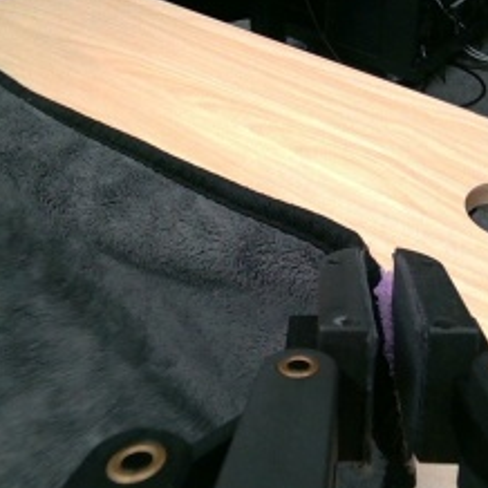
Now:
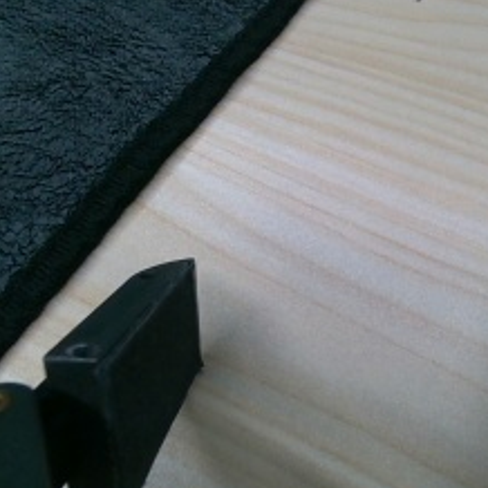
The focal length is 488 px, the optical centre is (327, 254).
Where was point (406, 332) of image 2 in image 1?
out of view
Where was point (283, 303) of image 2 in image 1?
out of view
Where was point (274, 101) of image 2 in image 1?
out of view
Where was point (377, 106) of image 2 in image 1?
out of view
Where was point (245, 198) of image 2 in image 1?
out of view
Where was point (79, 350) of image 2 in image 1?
on the gripper
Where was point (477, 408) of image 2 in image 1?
out of view
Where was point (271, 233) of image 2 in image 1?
out of view
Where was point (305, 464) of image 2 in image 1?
out of view
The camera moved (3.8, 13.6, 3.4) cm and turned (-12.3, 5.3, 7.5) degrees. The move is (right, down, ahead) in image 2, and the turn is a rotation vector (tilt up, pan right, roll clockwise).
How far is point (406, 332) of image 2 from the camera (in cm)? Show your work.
Match in image 1: out of view, so can't triangulate
Estimated depth ~ 10.7 cm
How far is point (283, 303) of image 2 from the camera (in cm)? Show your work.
Match in image 1: out of view, so can't triangulate
Estimated depth ~ 11.1 cm
